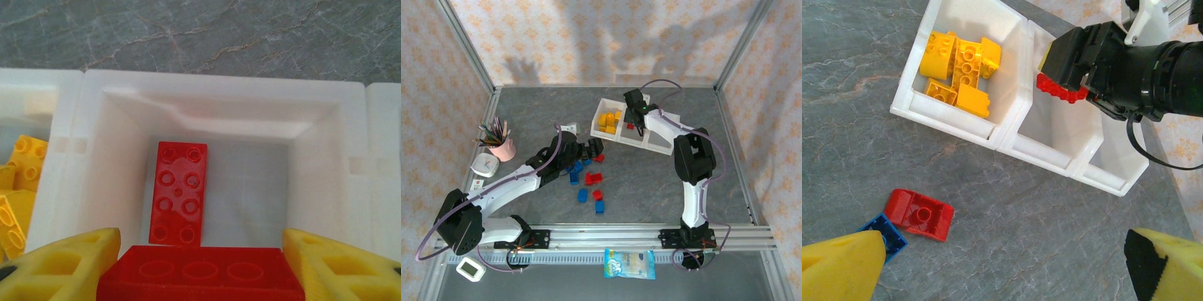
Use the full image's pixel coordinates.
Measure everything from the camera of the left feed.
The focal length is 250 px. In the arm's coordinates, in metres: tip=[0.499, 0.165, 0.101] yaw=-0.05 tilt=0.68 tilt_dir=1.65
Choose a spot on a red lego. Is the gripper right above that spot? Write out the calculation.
Red lego: pixel (200, 276)
Spot straight below the gripper: (203, 240)
Gap right in the picture: about 0.001 m
Gap up in the picture: about -0.007 m
Picture right, in the arm's axes = (cos(yaw), sin(yaw)) = (cos(-0.05), sin(-0.05)) = (0.999, -0.050)
Picture up, in the arm's axes = (-sin(yaw), cos(yaw)) = (0.050, 0.999)
Move = gap right * picture right + gap up * picture up = 0.001 * (0.999, -0.050) + (-0.007) * (0.050, 0.999) = (0.001, -0.007) m
Goal = tip + move = (0.499, 0.165) + (0.001, -0.007) = (0.500, 0.158) m
Length of the move = sqrt(0.001^2 + (-0.007)^2) = 0.007 m
Lined up (within 0.02 m)? 0.007 < 0.02, so yes
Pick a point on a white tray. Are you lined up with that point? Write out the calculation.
White tray: pixel (219, 94)
Spot straight below the gripper: (203, 240)
Gap right in the picture: about 0.007 m
Gap up in the picture: about 0.059 m
Picture right, in the arm's axes = (cos(yaw), sin(yaw)) = (cos(-0.05), sin(-0.05)) = (0.999, -0.050)
Picture up, in the arm's axes = (-sin(yaw), cos(yaw)) = (0.050, 0.999)
Move = gap right * picture right + gap up * picture up = 0.007 * (0.999, -0.050) + 0.059 * (0.050, 0.999) = (0.010, 0.059) m
Goal = tip + move = (0.499, 0.165) + (0.010, 0.059) = (0.509, 0.224) m
Length of the move = sqrt(0.010^2 + 0.059^2) = 0.060 m
Lined up (within 0.02 m)? 0.060 >= 0.02, so no
